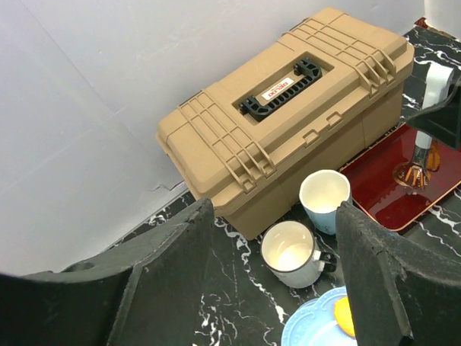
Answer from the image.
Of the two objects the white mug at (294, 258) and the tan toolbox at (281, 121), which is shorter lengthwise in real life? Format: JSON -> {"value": "white mug"}
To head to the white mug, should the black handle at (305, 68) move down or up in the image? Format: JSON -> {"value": "down"}
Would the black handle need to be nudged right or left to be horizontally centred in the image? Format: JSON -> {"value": "left"}
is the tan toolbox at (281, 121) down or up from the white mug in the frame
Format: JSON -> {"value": "up"}
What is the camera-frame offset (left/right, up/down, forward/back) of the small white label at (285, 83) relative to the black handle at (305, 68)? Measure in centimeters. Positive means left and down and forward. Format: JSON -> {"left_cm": 3.4, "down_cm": 2.3, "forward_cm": 1.4}
